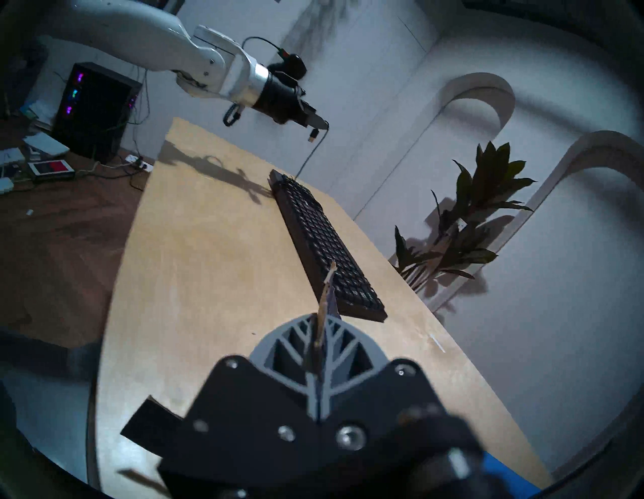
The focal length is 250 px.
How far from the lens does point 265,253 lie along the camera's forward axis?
0.337 meters

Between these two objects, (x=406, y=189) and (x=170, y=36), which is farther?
(x=406, y=189)

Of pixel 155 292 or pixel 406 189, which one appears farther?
pixel 406 189

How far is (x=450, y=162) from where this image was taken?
6.577 ft

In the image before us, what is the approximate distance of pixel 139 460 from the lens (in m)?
0.096

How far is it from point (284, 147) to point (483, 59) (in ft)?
6.431

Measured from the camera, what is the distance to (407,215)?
7.208ft

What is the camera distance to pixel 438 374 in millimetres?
352

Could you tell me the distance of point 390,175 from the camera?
248.3 centimetres

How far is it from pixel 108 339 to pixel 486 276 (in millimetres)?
1953

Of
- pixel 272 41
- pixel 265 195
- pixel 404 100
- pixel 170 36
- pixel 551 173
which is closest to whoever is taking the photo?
pixel 170 36

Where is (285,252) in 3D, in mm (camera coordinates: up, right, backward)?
(-6, -51, -372)

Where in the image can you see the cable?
[313, 135]

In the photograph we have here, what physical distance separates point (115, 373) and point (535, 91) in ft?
7.944

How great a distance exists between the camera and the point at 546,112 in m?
1.304

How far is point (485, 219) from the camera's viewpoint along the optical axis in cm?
150.7

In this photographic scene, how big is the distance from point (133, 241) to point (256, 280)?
0.131 metres

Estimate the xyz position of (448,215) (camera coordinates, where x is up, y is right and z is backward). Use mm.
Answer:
(227, 911, -1652)
